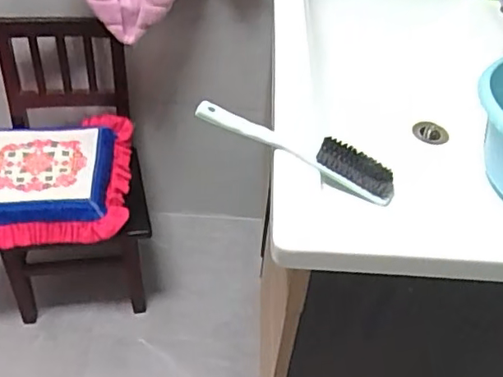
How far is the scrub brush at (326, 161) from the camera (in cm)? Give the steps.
Edge pixels: (204, 100), (394, 194)
Actual size across the view ≈ 22.9 cm
Size in the image = √((394 - 204)² + (194 - 100)²) = 212 px
Focal length ≈ 580 px
Depth = focal length · actual size / size in the image = 580 · 22.9 / 212 = 62.7 cm
